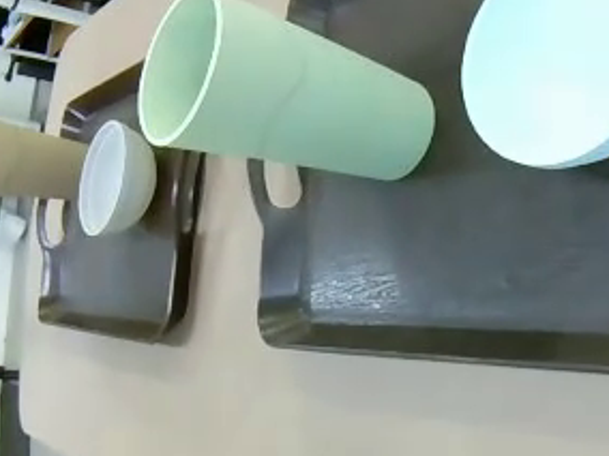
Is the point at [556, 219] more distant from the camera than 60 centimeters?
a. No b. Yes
a. No
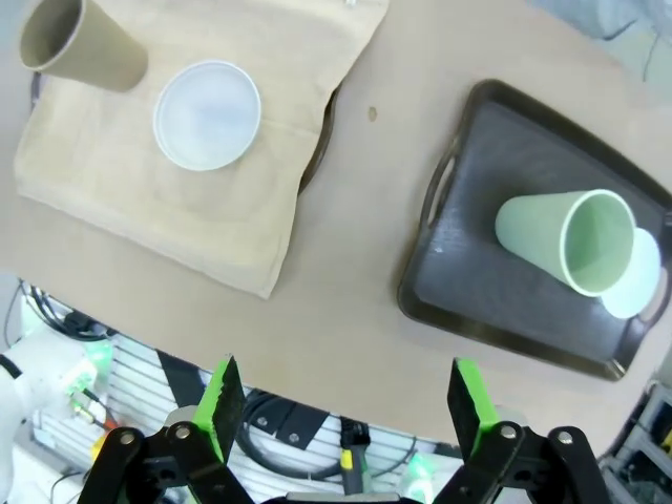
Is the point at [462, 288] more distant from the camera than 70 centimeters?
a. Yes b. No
b. No
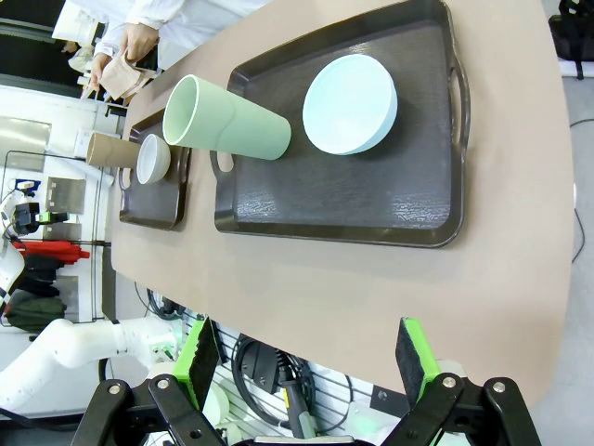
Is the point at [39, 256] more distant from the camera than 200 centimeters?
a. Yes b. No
a. Yes
